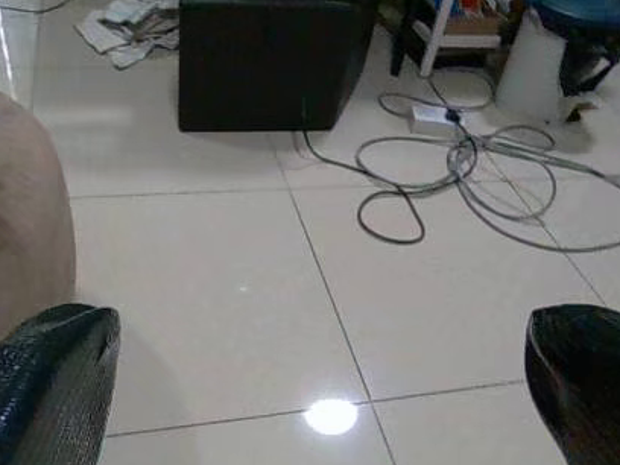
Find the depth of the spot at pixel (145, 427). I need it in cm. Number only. 87.8
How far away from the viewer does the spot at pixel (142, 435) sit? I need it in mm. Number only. 868
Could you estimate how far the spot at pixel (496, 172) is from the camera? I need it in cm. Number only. 148.5
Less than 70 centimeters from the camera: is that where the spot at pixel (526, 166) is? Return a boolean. False
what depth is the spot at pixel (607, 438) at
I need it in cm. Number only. 8.2
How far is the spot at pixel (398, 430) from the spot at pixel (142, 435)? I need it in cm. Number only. 38.2
